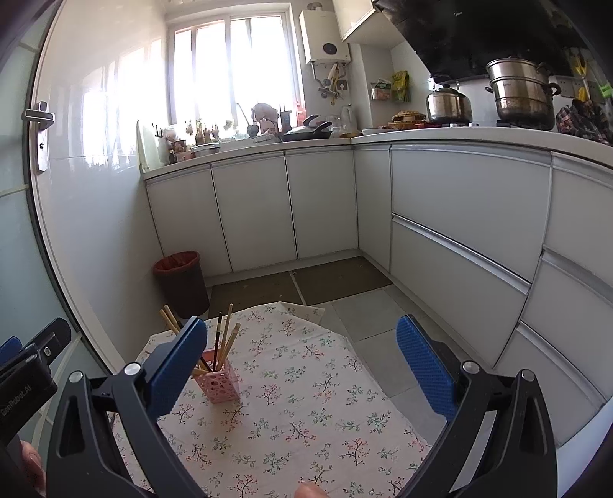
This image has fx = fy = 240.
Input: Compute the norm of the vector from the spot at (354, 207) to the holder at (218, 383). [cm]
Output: The distance is about 124.1cm.
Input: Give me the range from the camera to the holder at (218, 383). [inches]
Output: About 15.7in from the camera.
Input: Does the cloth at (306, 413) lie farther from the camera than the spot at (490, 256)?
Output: No.
